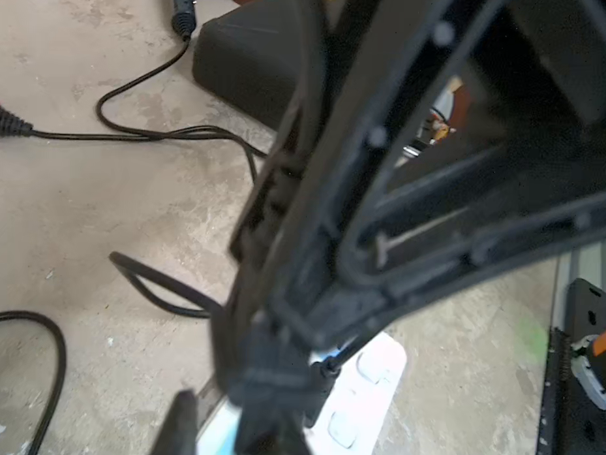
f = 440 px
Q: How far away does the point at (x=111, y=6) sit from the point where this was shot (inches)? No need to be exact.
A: 20 in.
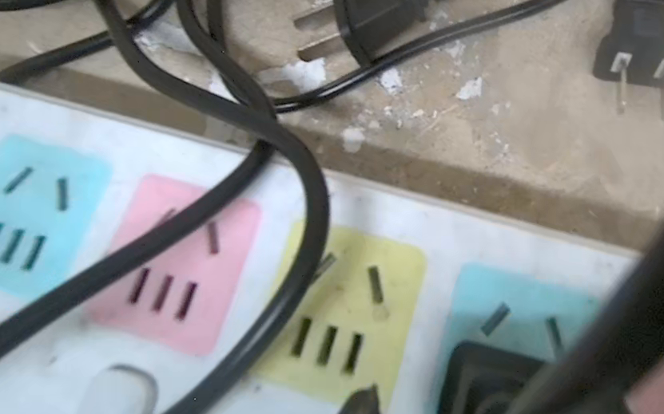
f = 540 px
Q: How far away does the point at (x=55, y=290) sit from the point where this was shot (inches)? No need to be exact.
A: 5 in.
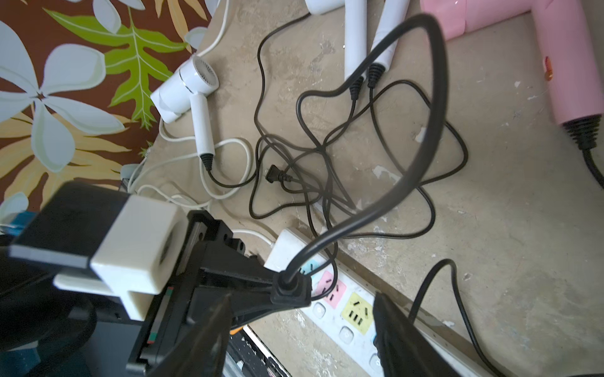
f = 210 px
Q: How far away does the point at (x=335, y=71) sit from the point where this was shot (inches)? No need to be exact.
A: 14 in.
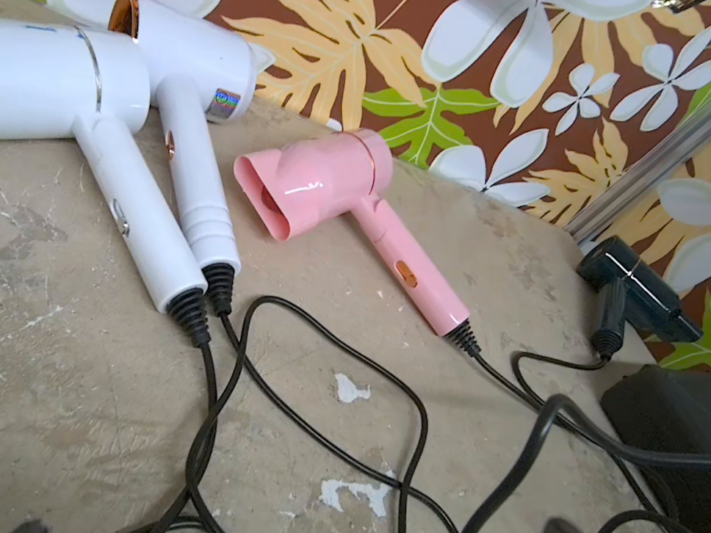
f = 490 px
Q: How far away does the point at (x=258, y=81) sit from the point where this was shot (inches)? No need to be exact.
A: 22 in.
